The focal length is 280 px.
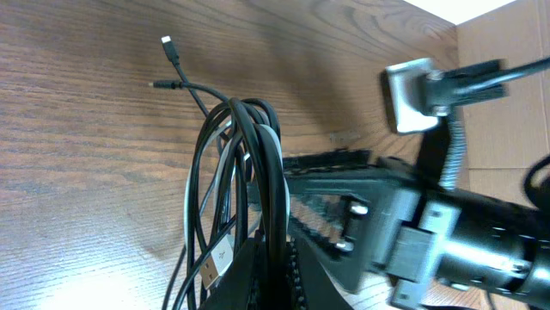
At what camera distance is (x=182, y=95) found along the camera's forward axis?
334 millimetres

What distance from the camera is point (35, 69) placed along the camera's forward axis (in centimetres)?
25.7

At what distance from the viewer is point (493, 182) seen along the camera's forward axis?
0.737 metres

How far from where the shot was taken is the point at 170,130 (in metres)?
0.324

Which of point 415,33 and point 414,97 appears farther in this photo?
point 415,33

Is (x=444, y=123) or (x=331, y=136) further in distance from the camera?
(x=331, y=136)

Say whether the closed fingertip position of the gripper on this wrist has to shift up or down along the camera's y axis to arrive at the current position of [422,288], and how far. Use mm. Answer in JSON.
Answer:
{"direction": "down", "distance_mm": 33}

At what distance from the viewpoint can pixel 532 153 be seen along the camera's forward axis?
66.9cm

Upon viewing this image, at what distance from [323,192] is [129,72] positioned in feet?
0.861

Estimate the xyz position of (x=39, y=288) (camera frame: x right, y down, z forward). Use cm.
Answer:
(-21.7, 12.0, 25.2)

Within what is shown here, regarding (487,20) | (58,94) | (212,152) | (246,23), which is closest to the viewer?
(58,94)

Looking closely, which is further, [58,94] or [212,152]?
[212,152]

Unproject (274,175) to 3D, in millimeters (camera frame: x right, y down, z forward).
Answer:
(-1, 6, 90)

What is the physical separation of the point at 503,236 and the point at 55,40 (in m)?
0.390

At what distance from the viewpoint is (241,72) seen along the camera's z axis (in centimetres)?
38.1

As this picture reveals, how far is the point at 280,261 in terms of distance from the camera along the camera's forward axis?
0.083m

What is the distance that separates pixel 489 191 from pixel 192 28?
2.713 ft

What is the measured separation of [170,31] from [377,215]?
1.029 ft

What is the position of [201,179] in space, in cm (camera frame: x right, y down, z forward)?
(-9.3, 2.9, 34.3)

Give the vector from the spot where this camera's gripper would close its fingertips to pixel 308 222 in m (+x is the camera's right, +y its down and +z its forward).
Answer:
(0.020, 0.007, 0.073)

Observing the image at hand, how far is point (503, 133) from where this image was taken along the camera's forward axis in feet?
2.337

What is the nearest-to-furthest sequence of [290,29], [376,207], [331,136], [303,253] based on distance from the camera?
[303,253] → [376,207] → [290,29] → [331,136]

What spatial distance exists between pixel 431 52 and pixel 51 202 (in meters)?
0.798

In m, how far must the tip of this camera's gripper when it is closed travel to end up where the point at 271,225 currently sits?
0.016

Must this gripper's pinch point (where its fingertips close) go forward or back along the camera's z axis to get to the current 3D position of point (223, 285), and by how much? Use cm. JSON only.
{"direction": "back", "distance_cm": 3.2}

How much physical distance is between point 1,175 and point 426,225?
0.331 meters

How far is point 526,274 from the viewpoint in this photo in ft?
0.493
